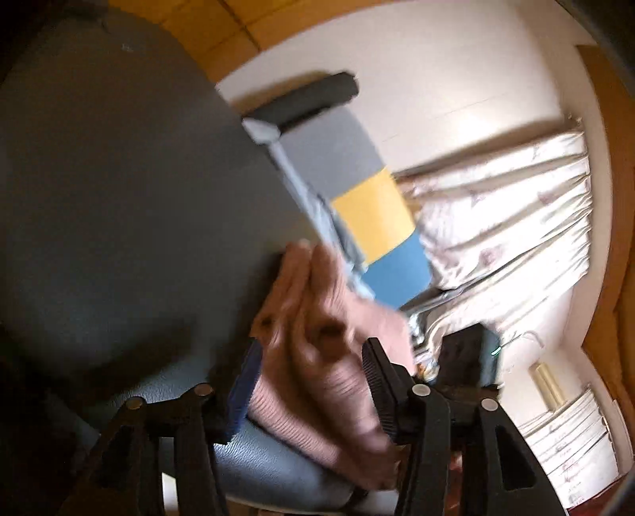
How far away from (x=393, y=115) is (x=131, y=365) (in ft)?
4.79

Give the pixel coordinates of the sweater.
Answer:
(318, 357)

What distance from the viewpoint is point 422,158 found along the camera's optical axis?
1.20m

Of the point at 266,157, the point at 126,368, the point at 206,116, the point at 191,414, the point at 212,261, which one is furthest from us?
the point at 266,157

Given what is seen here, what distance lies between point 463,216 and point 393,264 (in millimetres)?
553

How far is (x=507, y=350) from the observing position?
190.7cm

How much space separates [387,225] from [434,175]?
45.0cm

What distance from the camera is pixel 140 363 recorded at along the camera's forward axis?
0.10m

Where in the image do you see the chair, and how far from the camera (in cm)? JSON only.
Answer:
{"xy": [369, 206], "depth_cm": 111.2}

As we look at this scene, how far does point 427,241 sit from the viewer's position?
54.21 inches

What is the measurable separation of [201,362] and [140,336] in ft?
0.15

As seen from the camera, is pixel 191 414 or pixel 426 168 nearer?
pixel 191 414

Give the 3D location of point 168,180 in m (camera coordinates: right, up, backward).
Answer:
(-0.135, 0.090, -0.186)

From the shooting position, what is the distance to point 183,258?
17.0 cm

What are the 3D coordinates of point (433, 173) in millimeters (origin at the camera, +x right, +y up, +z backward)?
(689, 587, -1181)

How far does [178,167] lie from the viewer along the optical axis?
0.21 m

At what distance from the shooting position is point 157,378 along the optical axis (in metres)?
0.11

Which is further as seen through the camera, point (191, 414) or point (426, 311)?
point (426, 311)

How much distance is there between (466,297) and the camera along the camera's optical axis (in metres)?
1.49
